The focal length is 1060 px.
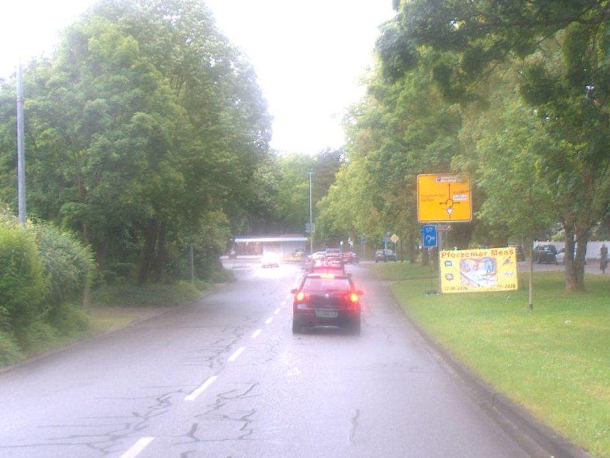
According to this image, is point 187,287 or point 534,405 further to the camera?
point 187,287

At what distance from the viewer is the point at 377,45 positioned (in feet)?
65.1

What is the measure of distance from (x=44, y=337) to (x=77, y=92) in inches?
431

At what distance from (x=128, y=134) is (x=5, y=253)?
462 inches

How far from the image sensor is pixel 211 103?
41.0 m

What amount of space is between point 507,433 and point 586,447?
1863 mm

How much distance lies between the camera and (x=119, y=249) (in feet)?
227

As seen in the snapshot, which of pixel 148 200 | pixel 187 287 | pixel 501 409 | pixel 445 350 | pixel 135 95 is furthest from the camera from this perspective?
pixel 187 287

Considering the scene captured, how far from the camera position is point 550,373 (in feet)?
45.6

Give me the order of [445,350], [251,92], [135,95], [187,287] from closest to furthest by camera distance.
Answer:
[445,350] → [135,95] → [251,92] → [187,287]

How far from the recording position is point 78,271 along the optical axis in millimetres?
27356

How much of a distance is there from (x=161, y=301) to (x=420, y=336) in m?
20.2

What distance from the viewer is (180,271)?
57.0m

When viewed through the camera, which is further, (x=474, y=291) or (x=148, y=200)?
(x=474, y=291)

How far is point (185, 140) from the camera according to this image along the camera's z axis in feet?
130

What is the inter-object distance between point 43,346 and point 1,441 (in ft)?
41.2

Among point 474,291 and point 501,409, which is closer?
point 501,409

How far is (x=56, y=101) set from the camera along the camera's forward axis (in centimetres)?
3473

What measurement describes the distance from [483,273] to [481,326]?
21.3 metres

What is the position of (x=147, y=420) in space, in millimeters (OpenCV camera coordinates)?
(-1632, 1899, 10990)

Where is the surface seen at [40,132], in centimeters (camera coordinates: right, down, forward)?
(-801, -277, 3268)

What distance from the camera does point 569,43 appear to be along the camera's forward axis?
2278cm

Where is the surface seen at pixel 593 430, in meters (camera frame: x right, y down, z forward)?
(2.55, 1.70, 9.19)
